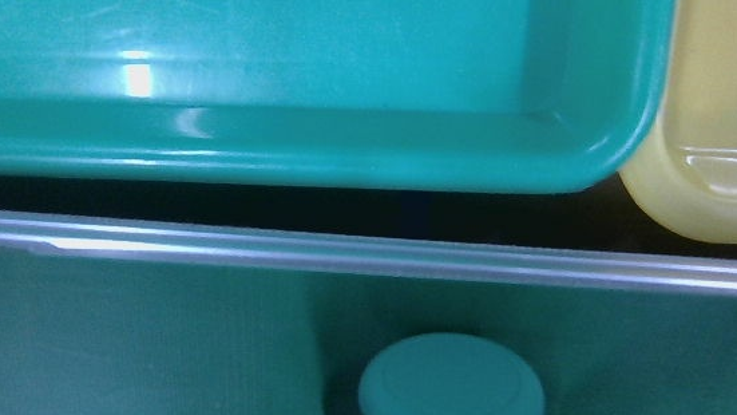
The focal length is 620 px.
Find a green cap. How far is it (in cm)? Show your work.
Location: (452, 396)
Edges: (359, 396), (543, 396)
Apparent size = 543 − 359 = 184 px
True size ≈ 4.1 cm
Depth = focal length × true size / apparent size = 620 × 4.1 / 184 = 13.8 cm
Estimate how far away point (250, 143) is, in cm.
18.1
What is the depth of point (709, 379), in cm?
14.9
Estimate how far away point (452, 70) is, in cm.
19.3
